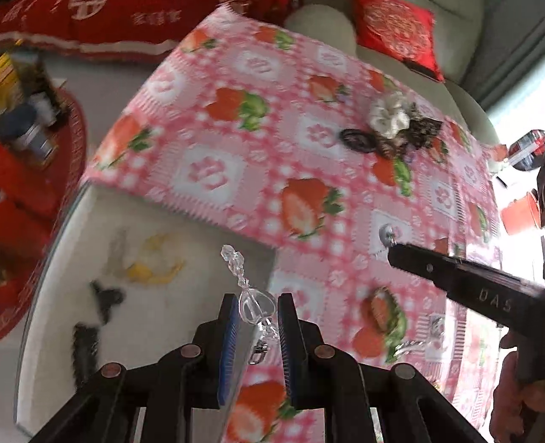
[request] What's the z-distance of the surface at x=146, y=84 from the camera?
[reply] It's 11.2 in away.
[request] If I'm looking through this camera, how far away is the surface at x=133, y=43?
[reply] 32.2 in, roughly.
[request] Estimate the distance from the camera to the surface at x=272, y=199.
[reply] 11.8 in.
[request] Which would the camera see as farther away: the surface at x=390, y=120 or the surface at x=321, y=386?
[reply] That would be the surface at x=390, y=120.
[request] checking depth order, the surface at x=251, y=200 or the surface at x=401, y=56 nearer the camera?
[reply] The surface at x=251, y=200, by the look of it.
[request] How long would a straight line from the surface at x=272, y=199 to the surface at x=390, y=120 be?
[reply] The distance is about 10.0 in.
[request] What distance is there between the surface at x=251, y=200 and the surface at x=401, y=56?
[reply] Approximately 36.9 in.
